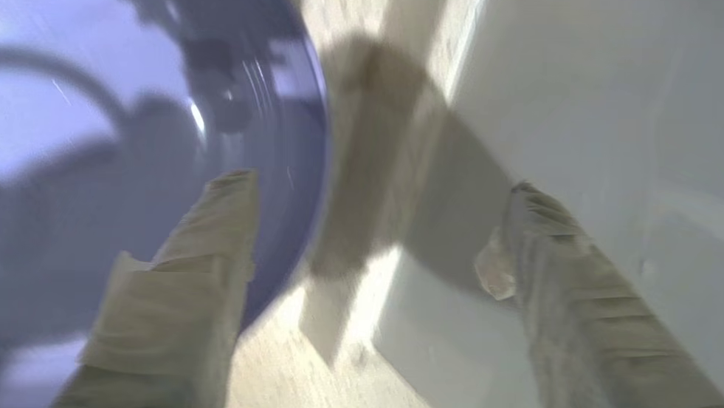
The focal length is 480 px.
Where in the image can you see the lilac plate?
[54, 175]

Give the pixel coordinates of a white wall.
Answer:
(636, 138)

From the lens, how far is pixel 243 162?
0.201 metres

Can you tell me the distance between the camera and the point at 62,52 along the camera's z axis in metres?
0.159

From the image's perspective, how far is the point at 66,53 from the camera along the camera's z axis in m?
0.160

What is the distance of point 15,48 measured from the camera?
153mm

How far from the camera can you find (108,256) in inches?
7.37

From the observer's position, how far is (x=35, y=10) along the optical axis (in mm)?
153
